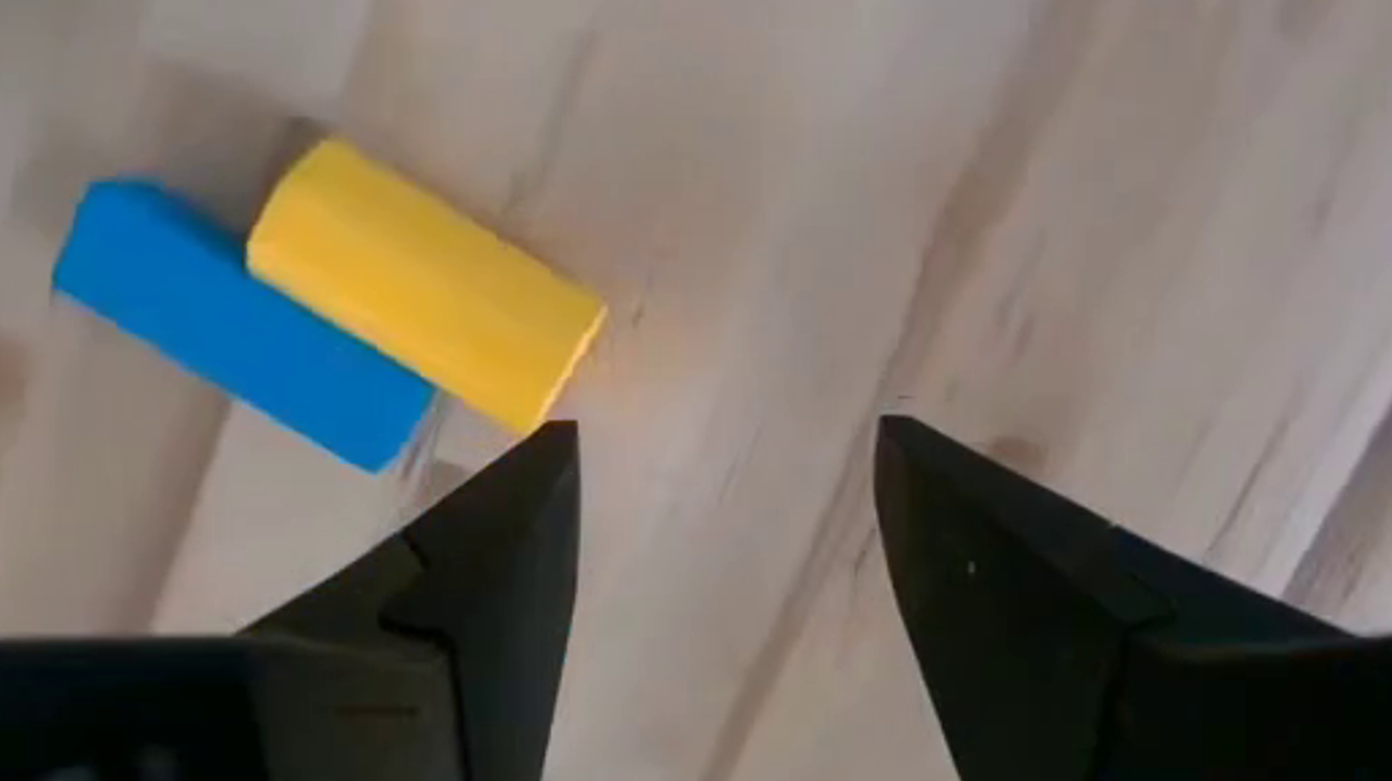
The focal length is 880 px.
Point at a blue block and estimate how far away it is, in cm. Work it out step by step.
Position in the image: (153, 264)
Endpoints: (77, 220), (416, 423)
Size in pixels = √((416 − 77)² + (423 − 220)²) = 395 px
True size ≈ 7.6 cm
Distance = focal length × true size ÷ size in pixels = 880 × 7.6 ÷ 395 = 16.9 cm
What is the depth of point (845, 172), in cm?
17.4
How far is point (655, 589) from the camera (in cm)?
18.7
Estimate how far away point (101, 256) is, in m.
0.17
